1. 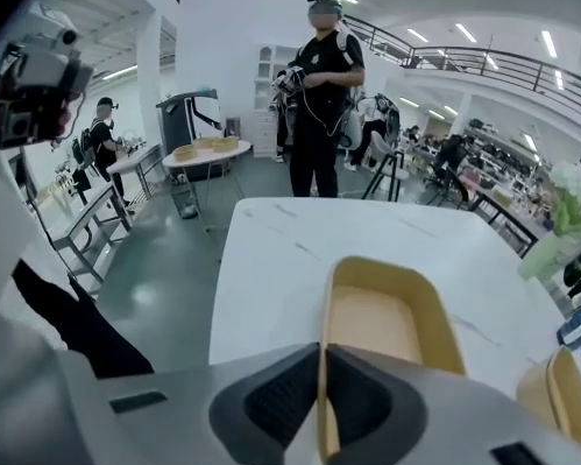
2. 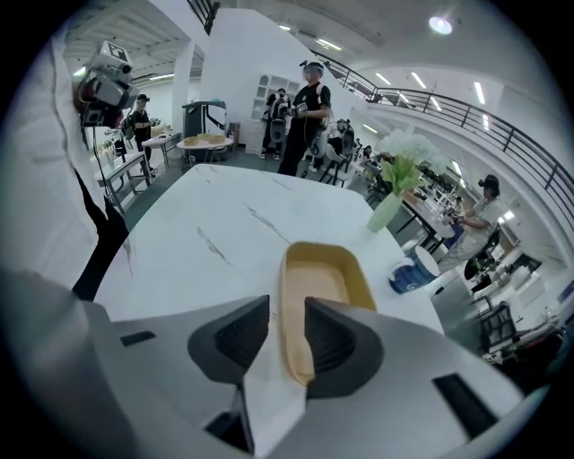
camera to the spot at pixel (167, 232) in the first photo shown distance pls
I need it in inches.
Roughly 57.4 in.
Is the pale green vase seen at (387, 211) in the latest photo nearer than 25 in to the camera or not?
Yes.
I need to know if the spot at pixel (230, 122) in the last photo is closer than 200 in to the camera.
Yes.
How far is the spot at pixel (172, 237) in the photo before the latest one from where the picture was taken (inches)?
Its depth is about 54.9 in.
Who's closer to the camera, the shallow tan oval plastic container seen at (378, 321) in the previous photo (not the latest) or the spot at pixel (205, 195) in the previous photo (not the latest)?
Looks like the shallow tan oval plastic container seen at (378, 321) in the previous photo (not the latest).
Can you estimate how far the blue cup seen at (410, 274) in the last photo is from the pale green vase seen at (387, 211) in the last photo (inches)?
Best guess: 7.7 in.
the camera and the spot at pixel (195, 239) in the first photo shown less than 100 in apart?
Yes.
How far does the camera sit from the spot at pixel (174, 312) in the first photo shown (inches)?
Around 35.5 in.
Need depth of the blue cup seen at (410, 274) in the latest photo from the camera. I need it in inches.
It's 7.6 in away.
